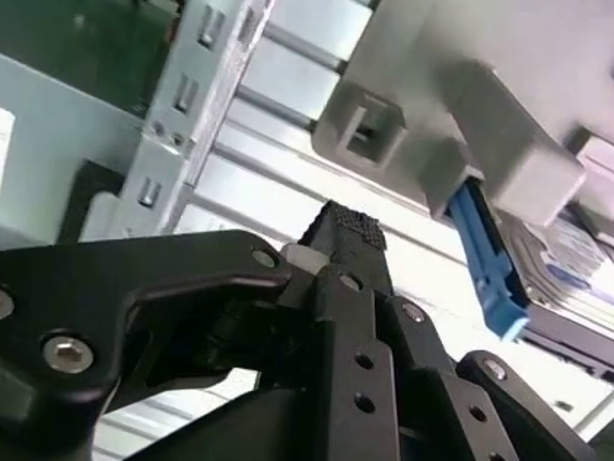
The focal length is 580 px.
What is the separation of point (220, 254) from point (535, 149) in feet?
0.48

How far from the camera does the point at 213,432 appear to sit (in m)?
0.08

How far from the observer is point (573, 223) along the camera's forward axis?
1.139 feet

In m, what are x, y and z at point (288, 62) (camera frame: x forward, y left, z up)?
(0.344, 0.011, 0.098)

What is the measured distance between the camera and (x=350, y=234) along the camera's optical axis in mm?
158

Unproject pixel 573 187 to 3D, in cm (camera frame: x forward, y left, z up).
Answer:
(21.9, -10.1, 1.6)

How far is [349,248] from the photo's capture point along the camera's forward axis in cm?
14.9

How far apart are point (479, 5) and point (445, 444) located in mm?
288

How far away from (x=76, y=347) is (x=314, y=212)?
320 mm

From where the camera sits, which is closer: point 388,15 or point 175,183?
point 175,183

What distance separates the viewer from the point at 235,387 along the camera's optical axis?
467mm

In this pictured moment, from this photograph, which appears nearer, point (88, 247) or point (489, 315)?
point (88, 247)

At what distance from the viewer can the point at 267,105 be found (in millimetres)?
357

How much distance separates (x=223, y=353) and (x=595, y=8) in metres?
0.30

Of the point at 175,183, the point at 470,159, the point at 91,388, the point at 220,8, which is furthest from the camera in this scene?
the point at 470,159

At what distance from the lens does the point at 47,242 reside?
0.23 meters

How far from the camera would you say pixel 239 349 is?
11.2cm
